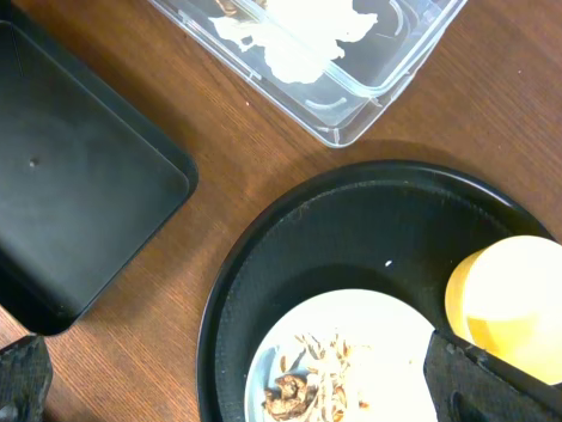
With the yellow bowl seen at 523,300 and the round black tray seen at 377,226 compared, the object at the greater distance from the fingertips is the yellow bowl.
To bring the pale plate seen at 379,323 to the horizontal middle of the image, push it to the left.
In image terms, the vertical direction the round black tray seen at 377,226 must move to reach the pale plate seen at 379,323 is down.
